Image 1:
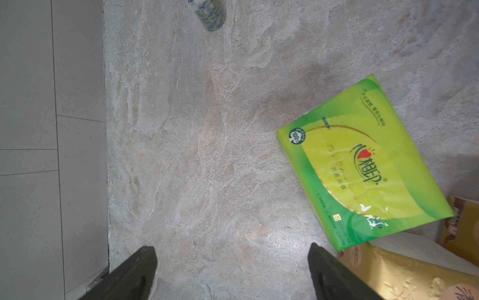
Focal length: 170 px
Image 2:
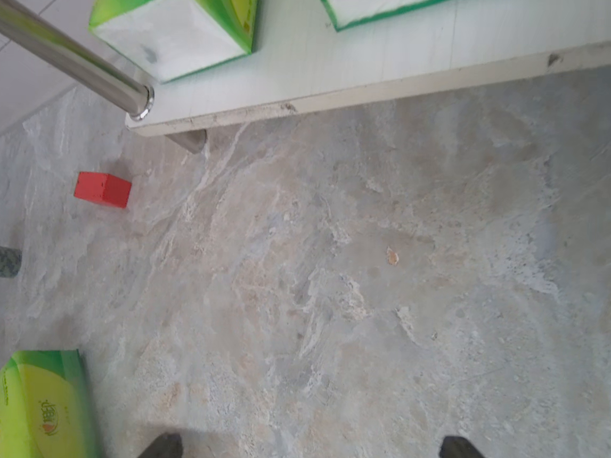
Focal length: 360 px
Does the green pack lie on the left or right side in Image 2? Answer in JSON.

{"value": "left"}

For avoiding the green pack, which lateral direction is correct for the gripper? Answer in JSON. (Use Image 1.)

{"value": "left"}

